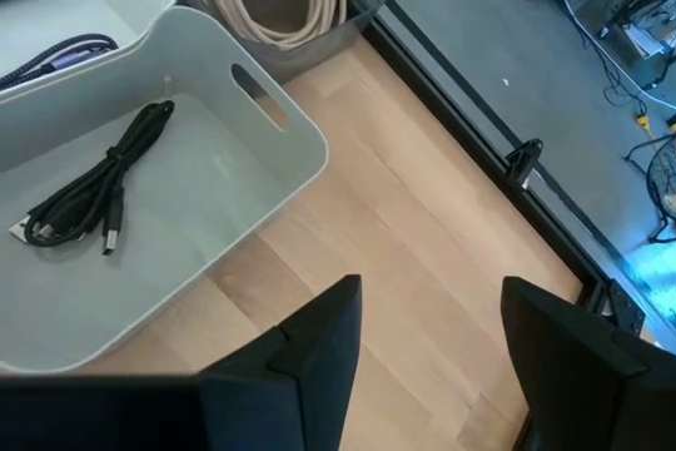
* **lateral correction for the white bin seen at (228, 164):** left
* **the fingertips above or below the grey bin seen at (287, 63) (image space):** below
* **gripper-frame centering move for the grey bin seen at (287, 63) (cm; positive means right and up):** (-11.0, 6.3)
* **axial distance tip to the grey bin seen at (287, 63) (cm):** 29.0
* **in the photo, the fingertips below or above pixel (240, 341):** above
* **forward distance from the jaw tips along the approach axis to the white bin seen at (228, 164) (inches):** 8.5
